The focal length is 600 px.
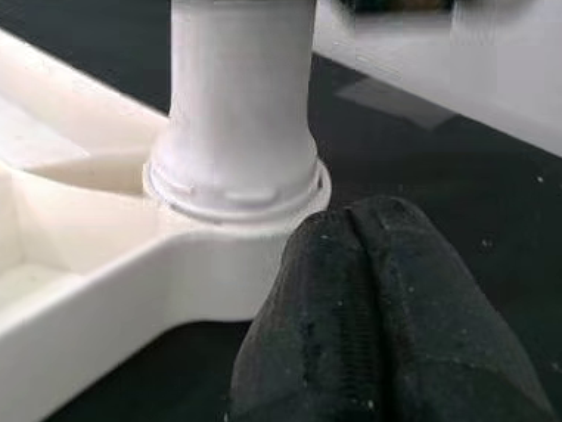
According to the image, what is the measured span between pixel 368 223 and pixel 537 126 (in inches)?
12.84

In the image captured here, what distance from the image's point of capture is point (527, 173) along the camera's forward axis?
0.324m

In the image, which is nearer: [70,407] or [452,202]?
[70,407]

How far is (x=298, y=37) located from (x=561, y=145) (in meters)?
0.262

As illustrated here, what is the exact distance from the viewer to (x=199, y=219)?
19.1cm

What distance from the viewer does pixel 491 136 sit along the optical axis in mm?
355

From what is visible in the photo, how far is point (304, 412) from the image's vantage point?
0.057 metres

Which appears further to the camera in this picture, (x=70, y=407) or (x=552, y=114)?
(x=552, y=114)

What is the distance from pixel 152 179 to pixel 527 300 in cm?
15.7

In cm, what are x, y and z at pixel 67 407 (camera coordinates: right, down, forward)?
(-6.2, 5.7, 18.3)

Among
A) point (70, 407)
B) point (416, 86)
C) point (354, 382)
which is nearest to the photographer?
point (354, 382)

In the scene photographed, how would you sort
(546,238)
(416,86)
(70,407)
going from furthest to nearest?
(416,86), (546,238), (70,407)

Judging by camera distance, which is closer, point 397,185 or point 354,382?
point 354,382

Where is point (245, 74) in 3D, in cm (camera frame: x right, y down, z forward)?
(-1.0, -3.7, 16.4)

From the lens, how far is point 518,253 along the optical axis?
270mm

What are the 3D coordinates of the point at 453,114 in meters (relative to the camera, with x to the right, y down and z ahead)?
(0.109, -0.061, 0.375)

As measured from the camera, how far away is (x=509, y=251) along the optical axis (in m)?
0.270

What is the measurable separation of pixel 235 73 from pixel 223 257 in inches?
2.37

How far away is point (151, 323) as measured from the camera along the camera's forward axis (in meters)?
0.198

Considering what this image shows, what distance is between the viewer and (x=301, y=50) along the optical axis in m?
0.167

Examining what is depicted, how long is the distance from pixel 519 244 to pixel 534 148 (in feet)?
0.319

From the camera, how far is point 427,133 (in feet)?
1.157
